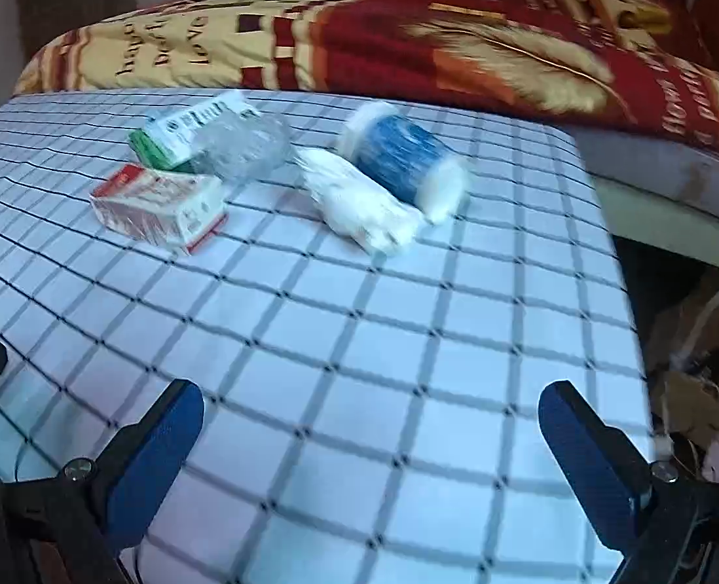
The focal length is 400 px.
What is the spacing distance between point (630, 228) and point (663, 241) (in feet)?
0.254

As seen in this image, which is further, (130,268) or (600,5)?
(600,5)

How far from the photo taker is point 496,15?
0.654 meters

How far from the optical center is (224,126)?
0.953ft

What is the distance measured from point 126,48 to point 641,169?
3.045 feet

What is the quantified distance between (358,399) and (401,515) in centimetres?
6.0

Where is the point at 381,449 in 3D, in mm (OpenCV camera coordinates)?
(9, 70, 169)

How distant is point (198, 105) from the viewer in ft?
1.075

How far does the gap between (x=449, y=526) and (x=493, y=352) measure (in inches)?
3.81

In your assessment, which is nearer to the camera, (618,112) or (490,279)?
(490,279)

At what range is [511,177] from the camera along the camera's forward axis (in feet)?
1.121

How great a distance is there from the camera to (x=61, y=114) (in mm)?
500

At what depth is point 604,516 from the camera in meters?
0.065

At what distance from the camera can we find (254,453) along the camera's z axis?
0.542ft

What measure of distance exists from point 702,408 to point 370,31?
2.835 ft

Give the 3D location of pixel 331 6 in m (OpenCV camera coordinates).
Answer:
(-0.051, -0.485, 0.561)

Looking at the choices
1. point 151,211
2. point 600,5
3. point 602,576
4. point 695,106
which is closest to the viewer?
point 602,576

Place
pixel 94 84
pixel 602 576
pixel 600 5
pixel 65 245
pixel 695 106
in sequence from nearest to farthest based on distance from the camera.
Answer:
pixel 602 576, pixel 65 245, pixel 695 106, pixel 94 84, pixel 600 5

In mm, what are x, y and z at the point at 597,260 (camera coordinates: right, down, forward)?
(177, -21, 261)

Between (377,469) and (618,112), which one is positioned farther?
(618,112)

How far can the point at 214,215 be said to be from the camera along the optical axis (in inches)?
10.60

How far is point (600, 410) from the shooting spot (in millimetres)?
175

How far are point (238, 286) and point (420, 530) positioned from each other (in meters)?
0.172
